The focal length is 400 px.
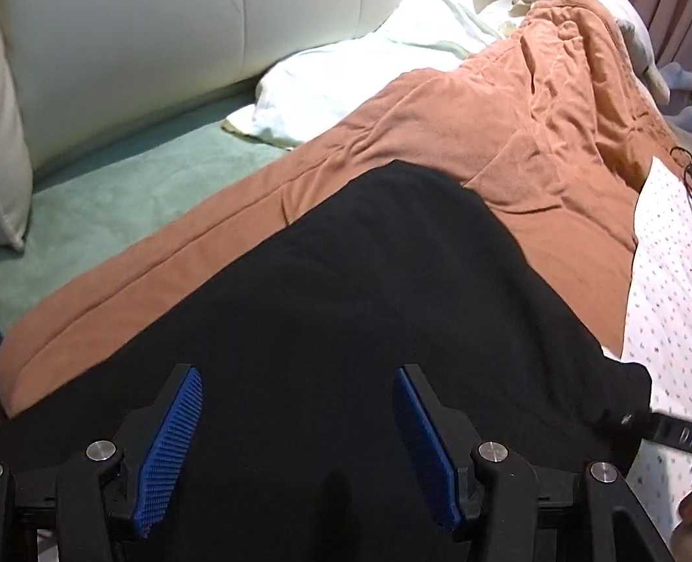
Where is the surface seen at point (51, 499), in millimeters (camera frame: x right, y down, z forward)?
(-58, 46, 57)

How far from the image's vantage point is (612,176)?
570 millimetres

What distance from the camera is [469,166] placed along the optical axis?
0.404 metres

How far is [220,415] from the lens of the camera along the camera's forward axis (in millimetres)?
154

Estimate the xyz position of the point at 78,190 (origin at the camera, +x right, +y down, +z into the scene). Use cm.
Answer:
(-23.8, -8.1, 29.7)

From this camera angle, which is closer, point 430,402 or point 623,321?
point 430,402

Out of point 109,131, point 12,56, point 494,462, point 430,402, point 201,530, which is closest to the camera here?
point 494,462

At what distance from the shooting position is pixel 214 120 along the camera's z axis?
0.412 metres

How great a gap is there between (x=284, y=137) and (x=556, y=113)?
0.483 metres

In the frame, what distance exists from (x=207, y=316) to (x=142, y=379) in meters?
0.047

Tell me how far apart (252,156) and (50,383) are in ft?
0.942

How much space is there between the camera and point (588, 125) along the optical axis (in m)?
0.570

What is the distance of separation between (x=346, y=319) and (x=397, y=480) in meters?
0.087

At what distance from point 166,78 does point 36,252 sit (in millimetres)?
203

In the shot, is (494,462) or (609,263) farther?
(609,263)

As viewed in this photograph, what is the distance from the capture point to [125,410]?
0.459 feet

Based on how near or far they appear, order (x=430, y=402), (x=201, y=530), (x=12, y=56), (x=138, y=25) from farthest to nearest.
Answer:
1. (x=138, y=25)
2. (x=12, y=56)
3. (x=201, y=530)
4. (x=430, y=402)

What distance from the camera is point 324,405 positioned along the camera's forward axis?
0.172 m

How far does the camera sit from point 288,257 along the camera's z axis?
23.4cm

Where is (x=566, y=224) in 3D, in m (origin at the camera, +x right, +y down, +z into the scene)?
(0.271, -0.065, 0.436)

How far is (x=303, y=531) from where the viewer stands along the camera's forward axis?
5.21 inches

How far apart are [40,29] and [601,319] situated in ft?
1.806

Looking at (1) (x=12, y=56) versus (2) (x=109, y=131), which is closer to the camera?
(1) (x=12, y=56)
